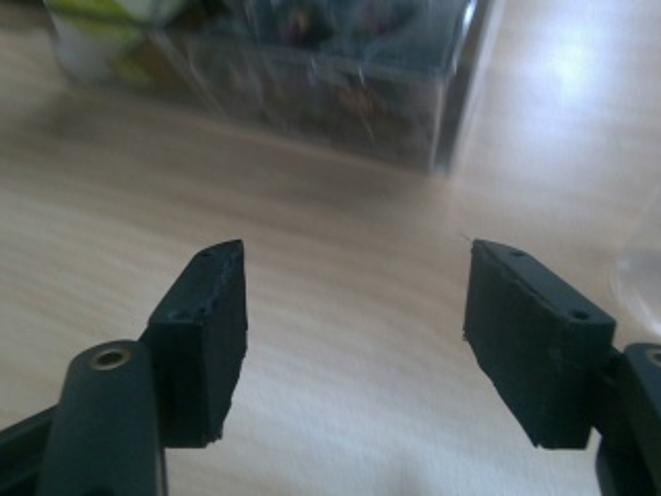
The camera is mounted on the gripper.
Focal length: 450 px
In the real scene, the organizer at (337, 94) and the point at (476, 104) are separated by 12.0 cm, point to point.
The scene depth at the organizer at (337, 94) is 19.9 cm.
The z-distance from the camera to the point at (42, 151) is 25.4 cm.
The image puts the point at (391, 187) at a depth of 23.1 cm.
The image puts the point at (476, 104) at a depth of 28.0 cm.
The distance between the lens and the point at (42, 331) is 17.7 cm.
